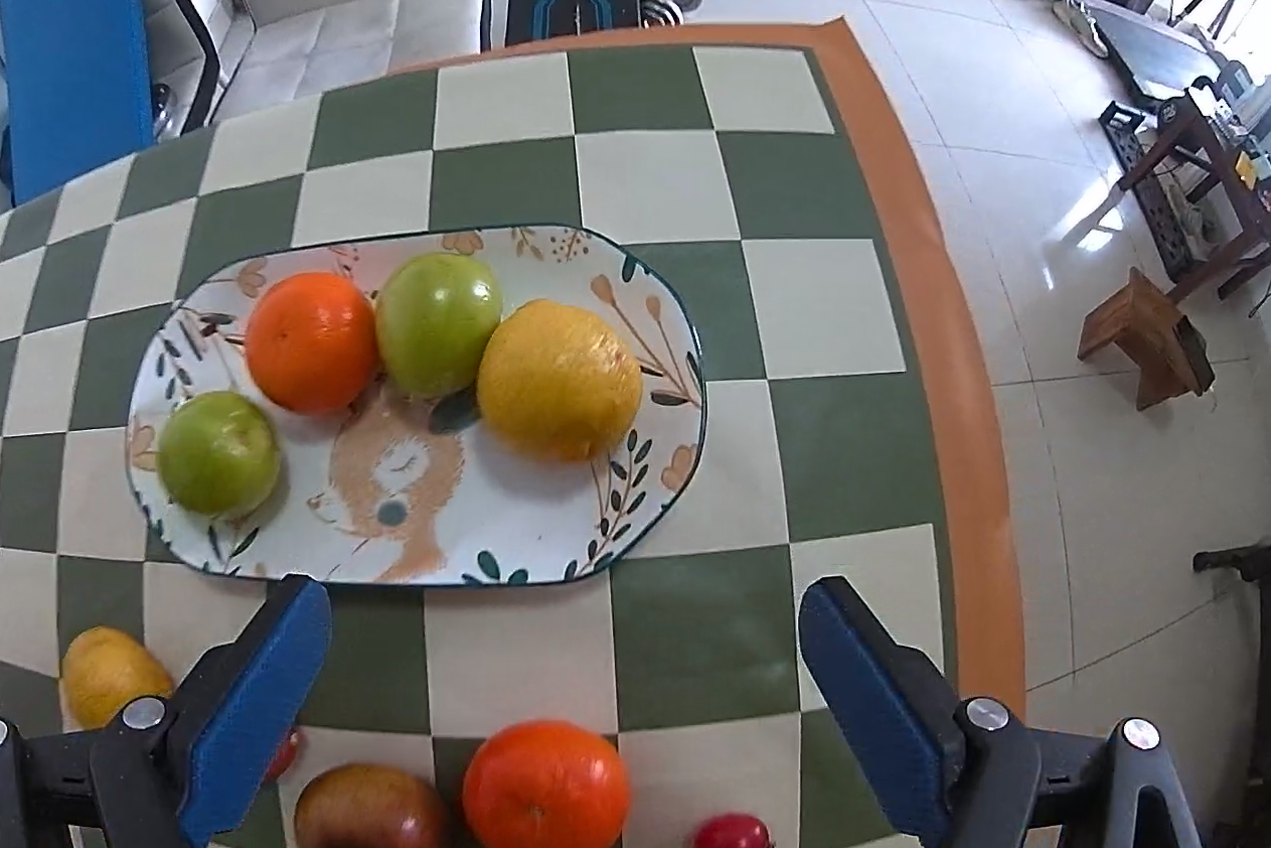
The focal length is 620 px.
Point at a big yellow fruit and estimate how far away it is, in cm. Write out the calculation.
Location: (560, 379)
Opposite edges: (483, 353), (636, 414)
Size in pixels = √((636 − 483)² + (414 − 353)²) = 165 px
True size ≈ 5.9 cm
Depth = focal length × true size / size in pixels = 620 × 5.9 / 165 = 22.2 cm
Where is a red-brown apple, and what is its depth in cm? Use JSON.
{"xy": [371, 832], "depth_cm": 17.3}
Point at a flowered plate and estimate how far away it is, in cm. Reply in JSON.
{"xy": [467, 543], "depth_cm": 24.0}
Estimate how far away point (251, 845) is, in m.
0.21
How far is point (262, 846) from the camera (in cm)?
21.4
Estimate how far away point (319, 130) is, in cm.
32.7
